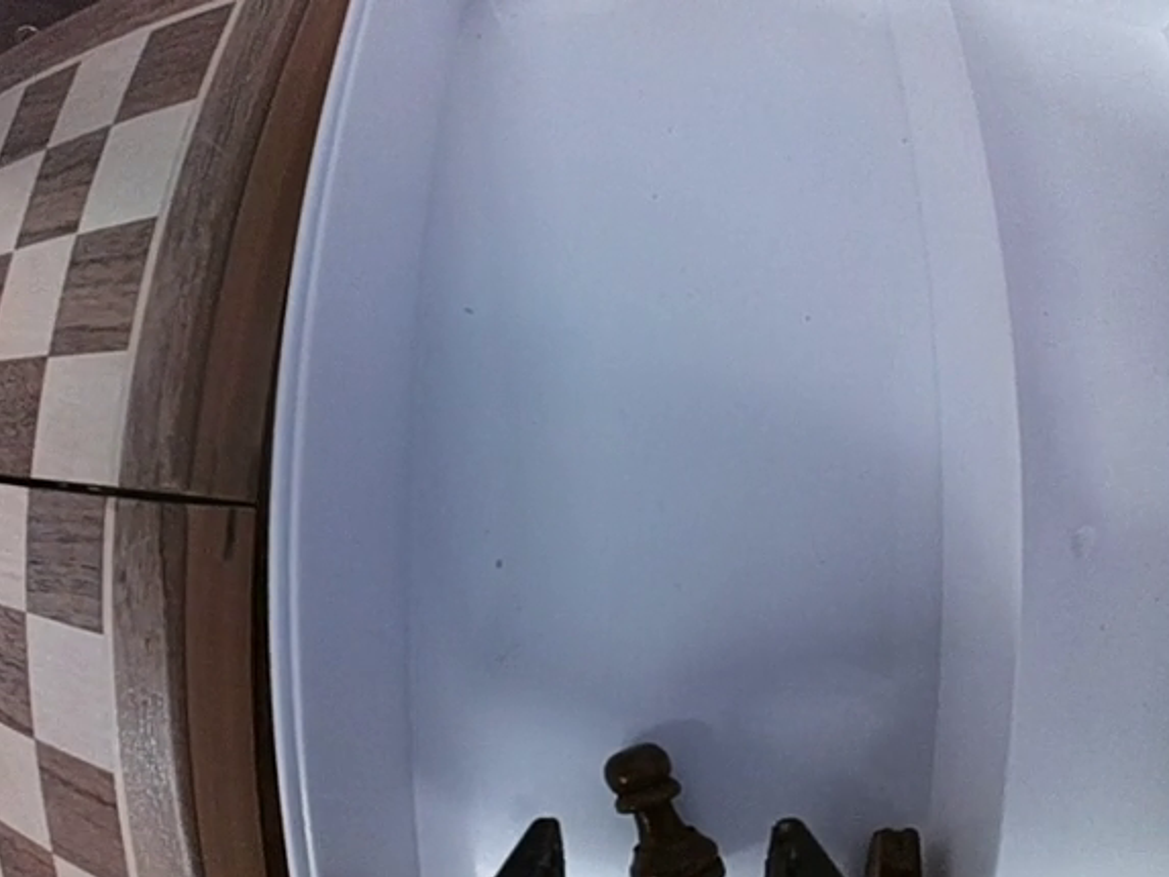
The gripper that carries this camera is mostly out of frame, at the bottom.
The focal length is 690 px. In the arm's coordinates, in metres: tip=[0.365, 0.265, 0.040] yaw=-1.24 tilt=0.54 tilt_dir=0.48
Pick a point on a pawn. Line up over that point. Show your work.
Pawn: at (674, 865)
Going straight down, the gripper lands at: (676, 811)
Error right in the image ≈ 0.000 m
Error up in the image ≈ -0.009 m
Image right, in the arm's axes = (cos(yaw), sin(yaw)) = (cos(-1.24), sin(-1.24)) = (0.325, -0.946)
Image up, in the arm's axes = (-sin(yaw), cos(yaw)) = (0.946, 0.325)
Move = error right * image right + error up * image up = 0.000 * (0.325, -0.946) + (-0.009) * (0.946, 0.325) = (-0.009, -0.003) m
New position = tip + move = (0.365, 0.265) + (-0.009, -0.003) = (0.356, 0.262) m
Length of the move = sqrt((-0.009)^2 + (-0.003)^2) = 0.009 m
Lined up before the move (within 0.02 m)? 0.009 < 0.02, so yes
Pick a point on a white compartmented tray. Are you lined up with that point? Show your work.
White compartmented tray: at (788, 398)
Going straight down, the gripper lands at: (676, 811)
Error right in the image ≈ 0.022 m
Error up in the image ≈ 0.072 m
Image right, in the arm's axes = (cos(yaw), sin(yaw)) = (cos(-1.24), sin(-1.24)) = (0.325, -0.946)
Image up, in the arm's axes = (-sin(yaw), cos(yaw)) = (0.946, 0.325)
Move = error right * image right + error up * image up = 0.022 * (0.325, -0.946) + 0.072 * (0.946, 0.325) = (0.075, 0.003) m
New position = tip + move = (0.365, 0.265) + (0.075, 0.003) = (0.440, 0.268) m
Length of the move = sqrt(0.075^2 + 0.003^2) = 0.075 m
Lined up (within 0.02 m)? 0.075 >= 0.02, so no
